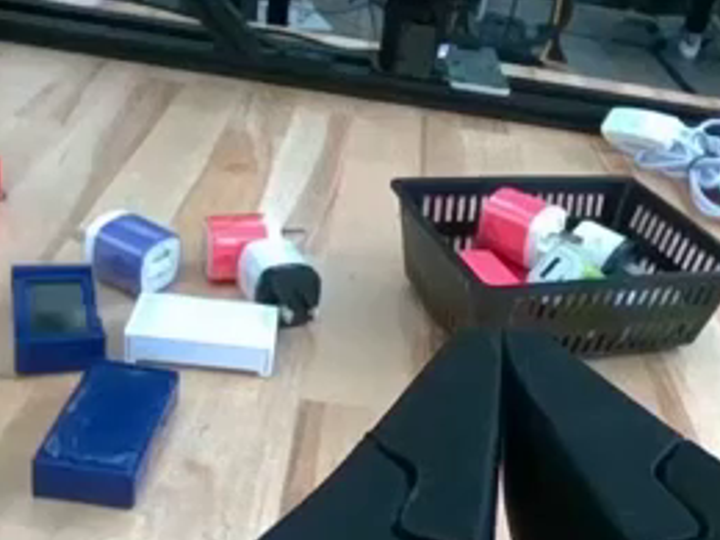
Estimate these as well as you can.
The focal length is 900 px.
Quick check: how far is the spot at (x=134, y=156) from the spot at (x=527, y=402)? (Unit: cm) 52.5cm.
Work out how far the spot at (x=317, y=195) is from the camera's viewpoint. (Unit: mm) 568mm.
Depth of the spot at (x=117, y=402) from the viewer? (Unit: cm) 34.0cm.
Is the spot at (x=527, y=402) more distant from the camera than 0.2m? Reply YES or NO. NO.
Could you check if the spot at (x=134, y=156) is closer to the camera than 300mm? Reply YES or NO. NO.
